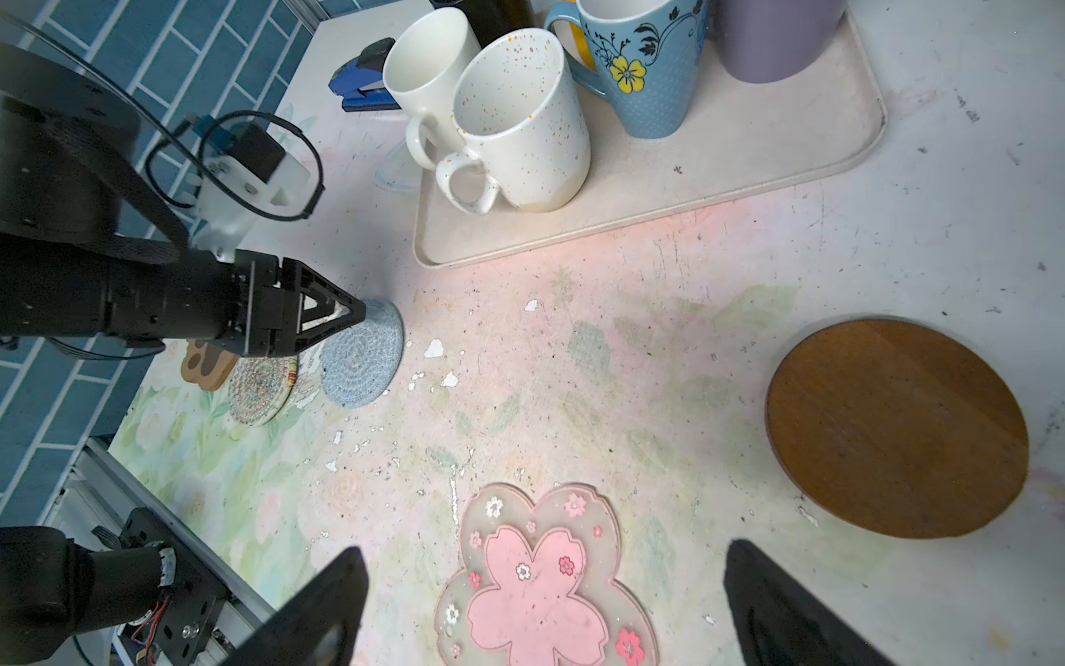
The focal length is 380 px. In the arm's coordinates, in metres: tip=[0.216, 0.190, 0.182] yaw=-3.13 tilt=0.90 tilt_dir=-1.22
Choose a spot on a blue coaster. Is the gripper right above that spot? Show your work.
Blue coaster: pixel (364, 350)
Going straight down, the gripper lands at: (641, 524)
Offset right in the picture: about -0.253 m
Offset up in the picture: about 0.145 m
Picture right, in the arm's axes = (cos(yaw), sin(yaw)) = (cos(-3.13), sin(-3.13)) = (-1.000, -0.012)
Picture up, in the arm's axes = (-sin(yaw), cos(yaw)) = (0.012, -1.000)
Move = offset right * picture right + offset up * picture up = -0.253 * (-1.000, -0.012) + 0.145 * (0.012, -1.000) = (0.255, -0.142) m
Target = tip + move = (0.216, 0.190) + (0.255, -0.142) = (0.471, 0.048) m
Length of the move = sqrt(0.255^2 + (-0.142)^2) = 0.292 m
Lined up (within 0.02 m)? 0.292 >= 0.02, so no
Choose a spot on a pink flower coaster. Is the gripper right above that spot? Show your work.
Pink flower coaster: pixel (534, 606)
Going straight down, the gripper lands at: (641, 524)
Offset right in the picture: about -0.076 m
Offset up in the picture: about -0.048 m
Picture right, in the arm's axes = (cos(yaw), sin(yaw)) = (cos(-3.13), sin(-3.13)) = (-1.000, -0.012)
Picture up, in the arm's axes = (-sin(yaw), cos(yaw)) = (0.012, -1.000)
Move = offset right * picture right + offset up * picture up = -0.076 * (-1.000, -0.012) + (-0.048) * (0.012, -1.000) = (0.075, 0.049) m
Target = tip + move = (0.216, 0.190) + (0.075, 0.049) = (0.291, 0.239) m
Length of the move = sqrt(0.075^2 + 0.049^2) = 0.090 m
Lined up (within 0.02 m)? 0.090 >= 0.02, so no
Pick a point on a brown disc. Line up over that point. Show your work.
Brown disc: pixel (896, 422)
Going straight down, the gripper lands at: (641, 524)
Offset right in the picture: about 0.141 m
Offset up in the picture: about 0.049 m
Picture right, in the arm's axes = (cos(yaw), sin(yaw)) = (cos(-3.13), sin(-3.13)) = (-1.000, -0.012)
Picture up, in the arm's axes = (-sin(yaw), cos(yaw)) = (0.012, -1.000)
Move = offset right * picture right + offset up * picture up = 0.141 * (-1.000, -0.012) + 0.049 * (0.012, -1.000) = (-0.140, -0.051) m
Target = tip + move = (0.216, 0.190) + (-0.140, -0.051) = (0.076, 0.139) m
Length of the move = sqrt((-0.140)^2 + (-0.051)^2) = 0.149 m
Lined up before moving (within 0.02 m)? 0.149 >= 0.02, so no
